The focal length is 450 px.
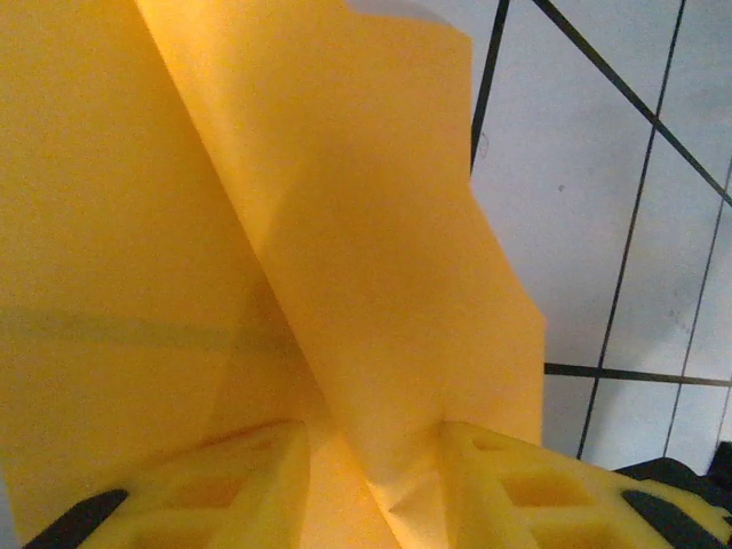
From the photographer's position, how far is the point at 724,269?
0.255m

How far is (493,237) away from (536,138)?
0.114ft

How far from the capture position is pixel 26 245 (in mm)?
62

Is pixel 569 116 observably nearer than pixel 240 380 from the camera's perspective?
No

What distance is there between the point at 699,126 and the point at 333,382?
0.213 m

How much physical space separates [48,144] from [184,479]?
5.2 centimetres

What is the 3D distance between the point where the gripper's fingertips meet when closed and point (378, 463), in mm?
6

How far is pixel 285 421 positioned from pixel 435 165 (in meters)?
0.063

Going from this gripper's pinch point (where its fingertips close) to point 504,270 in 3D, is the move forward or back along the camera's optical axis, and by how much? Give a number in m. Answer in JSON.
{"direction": "forward", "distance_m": 0.029}

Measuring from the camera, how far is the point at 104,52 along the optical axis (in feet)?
0.211

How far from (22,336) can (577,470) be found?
0.084 meters

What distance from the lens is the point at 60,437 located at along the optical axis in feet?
0.222

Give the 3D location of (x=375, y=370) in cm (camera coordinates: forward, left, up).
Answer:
(9.4, -0.2, -1.9)

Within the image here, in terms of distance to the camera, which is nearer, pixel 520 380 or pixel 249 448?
pixel 249 448

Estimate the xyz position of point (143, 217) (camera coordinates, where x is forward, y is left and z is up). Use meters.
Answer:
(0.070, 0.034, 0.009)

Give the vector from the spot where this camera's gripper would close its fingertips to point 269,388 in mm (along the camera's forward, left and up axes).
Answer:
(-6, 20, 13)

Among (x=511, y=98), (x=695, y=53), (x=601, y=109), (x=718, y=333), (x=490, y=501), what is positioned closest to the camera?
(x=490, y=501)

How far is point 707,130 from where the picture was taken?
208mm

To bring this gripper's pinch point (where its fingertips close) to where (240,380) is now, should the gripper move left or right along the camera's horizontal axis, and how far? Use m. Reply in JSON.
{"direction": "left", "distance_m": 0.024}

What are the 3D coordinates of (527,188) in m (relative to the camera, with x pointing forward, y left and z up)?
(0.130, -0.047, 0.026)

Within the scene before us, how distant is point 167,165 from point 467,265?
7.0 cm

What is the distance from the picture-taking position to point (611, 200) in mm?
161

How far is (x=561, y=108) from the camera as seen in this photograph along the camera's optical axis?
0.134 meters

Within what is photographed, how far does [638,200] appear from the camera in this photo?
17.5 cm

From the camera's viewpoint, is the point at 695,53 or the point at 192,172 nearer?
the point at 192,172

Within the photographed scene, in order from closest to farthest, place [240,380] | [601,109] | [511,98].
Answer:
[240,380] < [511,98] < [601,109]

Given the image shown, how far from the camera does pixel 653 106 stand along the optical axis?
0.171 m
